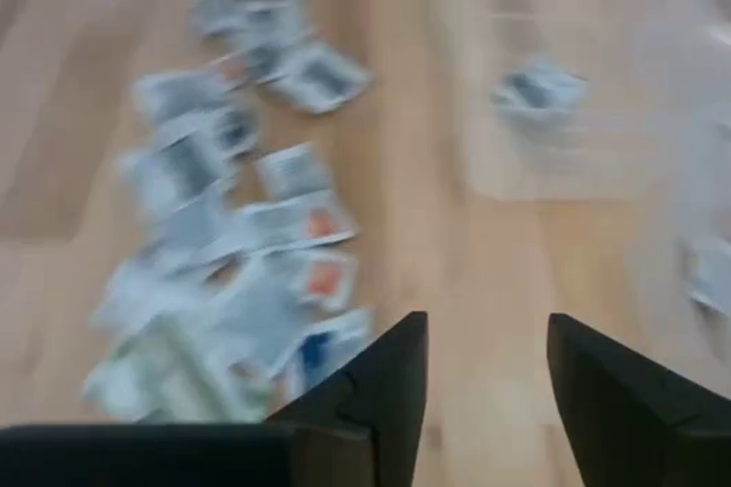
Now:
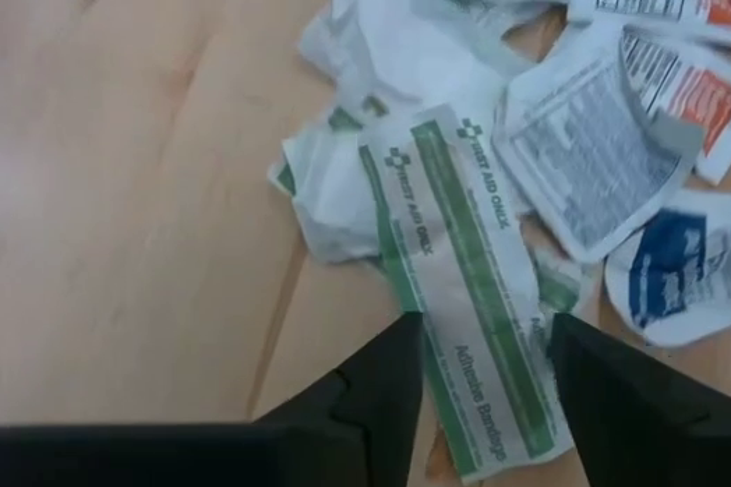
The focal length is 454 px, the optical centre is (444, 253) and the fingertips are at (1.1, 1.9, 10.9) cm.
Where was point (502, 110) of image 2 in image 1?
[207, 318]
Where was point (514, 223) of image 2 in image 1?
[221, 372]
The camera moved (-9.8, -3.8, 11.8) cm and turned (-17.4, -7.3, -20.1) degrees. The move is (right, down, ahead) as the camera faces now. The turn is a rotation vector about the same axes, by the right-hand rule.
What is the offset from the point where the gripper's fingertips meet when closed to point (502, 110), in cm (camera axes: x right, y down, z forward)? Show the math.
In image 1: (207, 318)
Lens distortion: small
Without the rotation = (207, 318) rotated by (17.4, 7.3, 20.1) degrees = (286, 108)
Disparity in x = 286 - 502 = -216 px
Pixels from centre = 286 - 444 = -158 px
Depth = (focal length * move right - pixels from centre * move ahead) / disparity = (454 * (-9.8) - (-158) * 11.8) / (-216) = (-4449.2 - (-1864.4)) / (-216) = -2584.8 / (-216) = 12.0 cm
Right of the camera = (x - centre x) * depth / focal length = (502 - 444) * 12.0 / 454 = 1.5 cm
Down from the camera = (y - centre y) * depth / focal length = (110 - 253) * 12.0 / 454 = -3.8 cm
Offset = (right, down, depth) - fingertips = (1.5, -3.8, 12.0) - (1.1, 1.9, 10.9) = (0.4, -5.7, 1.1) cm
Would the fingertips close on that exact spot? no
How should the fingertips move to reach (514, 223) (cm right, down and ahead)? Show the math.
In image 1: (221, 372)
Lens distortion: small
Without the rotation = (221, 372) rotated by (17.4, 7.3, 20.1) degrees = (288, 163)
Disparity in x = 288 - 514 = -226 px
Pixels from centre = 288 - 444 = -156 px
Depth = (focal length * move right - pixels from centre * move ahead) / disparity = (454 * (-9.8) - (-156) * 11.8) / (-226) = (-4449.2 - (-1840.8)) / (-226) = -2608.4 / (-226) = 11.5 cm
Right of the camera = (x - centre x) * depth / focal length = (514 - 444) * 11.5 / 454 = 1.8 cm
Down from the camera = (y - centre y) * depth / focal length = (223 - 253) * 11.5 / 454 = -0.8 cm
Offset = (right, down, depth) - fingertips = (1.8, -0.8, 11.5) - (1.1, 1.9, 10.9) = (0.7, -2.7, 0.6) cm
Would the fingertips close on that exact spot? no
